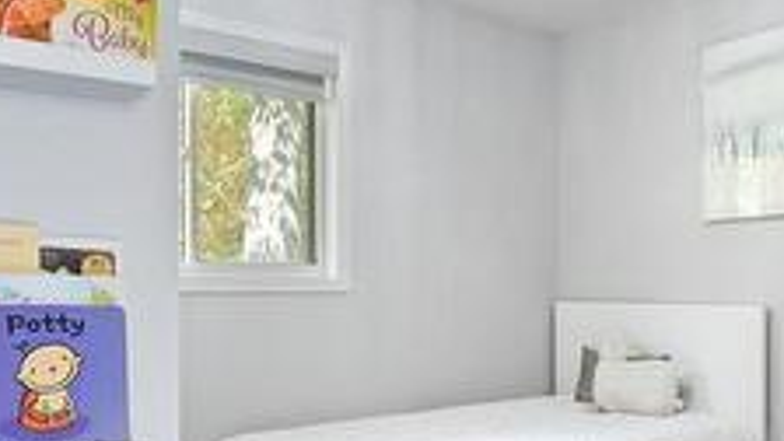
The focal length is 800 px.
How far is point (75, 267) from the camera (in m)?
0.948
